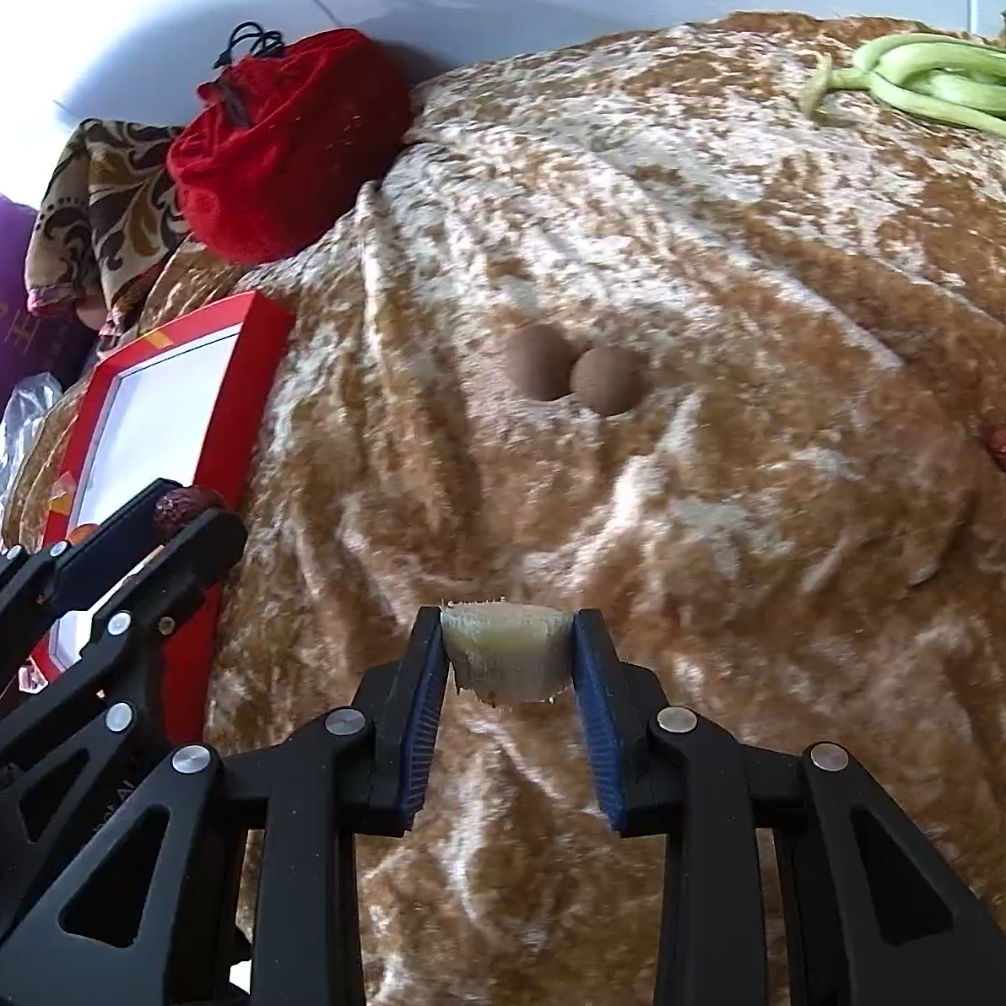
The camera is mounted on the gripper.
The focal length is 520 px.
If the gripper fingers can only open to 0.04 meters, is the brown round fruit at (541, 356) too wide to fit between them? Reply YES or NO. NO
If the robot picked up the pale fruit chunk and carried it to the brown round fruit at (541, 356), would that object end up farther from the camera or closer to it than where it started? farther
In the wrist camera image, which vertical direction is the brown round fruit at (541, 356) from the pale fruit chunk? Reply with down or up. up
